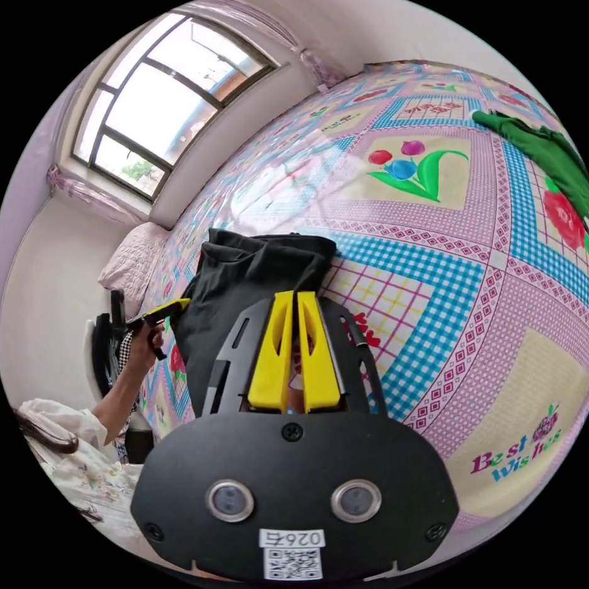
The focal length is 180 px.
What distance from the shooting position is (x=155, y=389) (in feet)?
1.645

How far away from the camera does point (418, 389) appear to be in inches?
4.54

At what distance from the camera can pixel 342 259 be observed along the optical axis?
21.3 centimetres

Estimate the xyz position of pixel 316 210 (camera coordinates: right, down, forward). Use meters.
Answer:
(0.038, -0.143, 0.281)

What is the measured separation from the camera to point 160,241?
172.8 cm

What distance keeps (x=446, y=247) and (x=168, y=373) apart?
0.698m

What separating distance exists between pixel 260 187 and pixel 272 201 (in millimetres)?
148

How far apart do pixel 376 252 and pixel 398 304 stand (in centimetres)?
6.7

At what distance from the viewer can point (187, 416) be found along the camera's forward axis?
31.2cm

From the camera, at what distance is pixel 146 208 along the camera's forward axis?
1.642m

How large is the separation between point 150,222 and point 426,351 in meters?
2.622

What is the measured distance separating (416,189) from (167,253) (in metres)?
1.681

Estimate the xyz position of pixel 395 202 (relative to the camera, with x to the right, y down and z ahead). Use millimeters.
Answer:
(131, -121, 191)

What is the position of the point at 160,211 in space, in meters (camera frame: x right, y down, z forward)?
(-1.608, -1.008, 1.635)

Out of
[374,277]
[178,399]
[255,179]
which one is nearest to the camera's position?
[374,277]

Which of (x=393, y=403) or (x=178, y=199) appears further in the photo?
(x=178, y=199)

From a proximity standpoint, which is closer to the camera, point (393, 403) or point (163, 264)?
point (393, 403)

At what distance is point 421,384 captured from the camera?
11.5cm

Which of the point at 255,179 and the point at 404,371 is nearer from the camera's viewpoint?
the point at 404,371

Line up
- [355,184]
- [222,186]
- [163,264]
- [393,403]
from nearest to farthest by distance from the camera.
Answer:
1. [393,403]
2. [355,184]
3. [222,186]
4. [163,264]

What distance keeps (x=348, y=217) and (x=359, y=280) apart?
0.105 m

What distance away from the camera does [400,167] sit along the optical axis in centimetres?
20.0

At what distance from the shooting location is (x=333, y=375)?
67 mm
